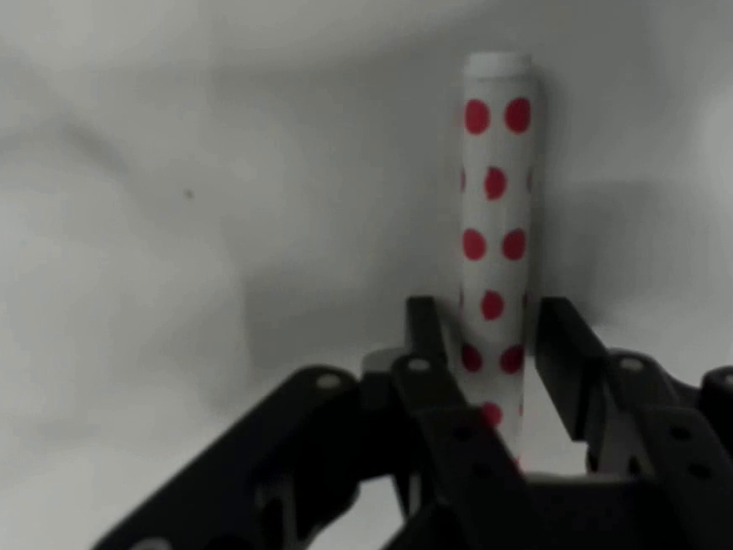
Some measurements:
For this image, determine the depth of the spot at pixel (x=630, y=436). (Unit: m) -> 0.100
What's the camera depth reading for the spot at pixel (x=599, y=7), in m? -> 0.152
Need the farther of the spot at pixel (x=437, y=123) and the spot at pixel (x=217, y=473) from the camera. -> spot at pixel (x=437, y=123)
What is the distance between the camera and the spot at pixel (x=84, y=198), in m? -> 0.159
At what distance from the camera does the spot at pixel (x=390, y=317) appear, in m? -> 0.174
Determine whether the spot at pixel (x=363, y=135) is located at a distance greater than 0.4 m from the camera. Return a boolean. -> False
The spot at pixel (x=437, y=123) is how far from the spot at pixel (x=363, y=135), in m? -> 0.019
